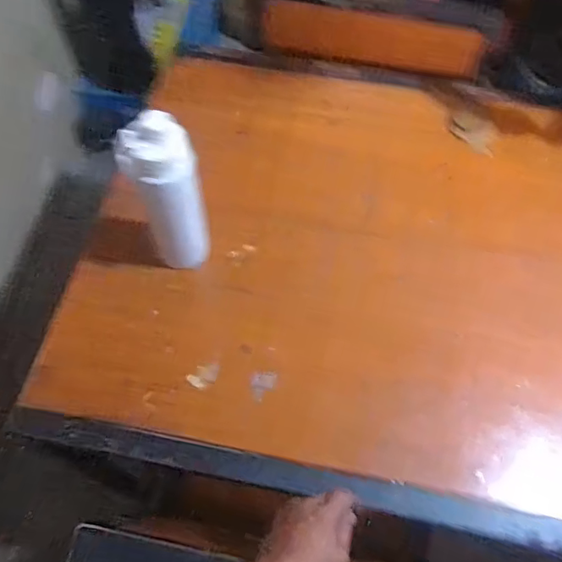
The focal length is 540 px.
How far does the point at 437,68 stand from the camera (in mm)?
1148

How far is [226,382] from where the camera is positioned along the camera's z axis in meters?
0.814

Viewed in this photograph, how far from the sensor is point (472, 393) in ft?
2.461

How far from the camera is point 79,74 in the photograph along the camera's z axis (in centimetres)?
199.4

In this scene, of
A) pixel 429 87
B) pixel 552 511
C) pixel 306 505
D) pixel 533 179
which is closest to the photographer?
pixel 306 505

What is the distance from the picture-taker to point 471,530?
2.284 ft

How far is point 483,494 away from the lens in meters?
0.707

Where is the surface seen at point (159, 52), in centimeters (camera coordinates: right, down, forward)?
(-43.4, -81.4, 194.8)

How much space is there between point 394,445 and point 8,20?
5.356 feet

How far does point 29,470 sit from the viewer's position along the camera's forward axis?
71.4 centimetres

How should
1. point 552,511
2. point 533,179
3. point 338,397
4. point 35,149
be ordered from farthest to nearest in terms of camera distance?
1. point 35,149
2. point 533,179
3. point 338,397
4. point 552,511

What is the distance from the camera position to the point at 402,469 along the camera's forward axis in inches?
28.82

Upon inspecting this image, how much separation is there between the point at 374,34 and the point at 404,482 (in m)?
0.885

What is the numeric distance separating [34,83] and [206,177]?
3.905ft

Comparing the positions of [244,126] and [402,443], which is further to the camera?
[244,126]

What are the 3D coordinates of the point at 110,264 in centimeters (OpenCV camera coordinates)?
(-26.5, -2.5, 84.4)

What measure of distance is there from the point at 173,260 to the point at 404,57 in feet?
2.294

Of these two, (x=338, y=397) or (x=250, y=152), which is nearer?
(x=338, y=397)

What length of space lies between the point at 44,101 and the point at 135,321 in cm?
134.8

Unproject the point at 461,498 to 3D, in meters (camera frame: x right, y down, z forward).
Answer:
(0.236, 0.285, 0.709)

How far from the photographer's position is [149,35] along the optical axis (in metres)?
1.899

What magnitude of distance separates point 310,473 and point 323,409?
0.098 metres

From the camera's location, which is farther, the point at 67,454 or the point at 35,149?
the point at 35,149
